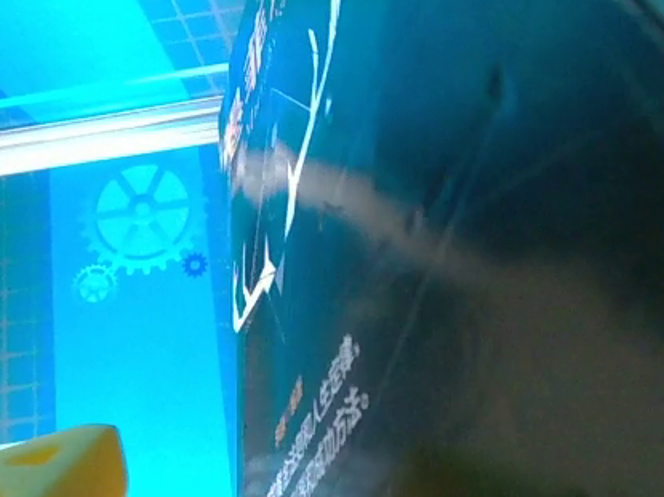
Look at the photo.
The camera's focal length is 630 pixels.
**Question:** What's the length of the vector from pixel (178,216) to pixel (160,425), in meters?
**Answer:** about 0.240 m

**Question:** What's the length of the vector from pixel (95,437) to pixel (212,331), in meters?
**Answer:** about 0.642 m

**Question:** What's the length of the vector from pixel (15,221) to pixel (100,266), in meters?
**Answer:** about 0.124 m

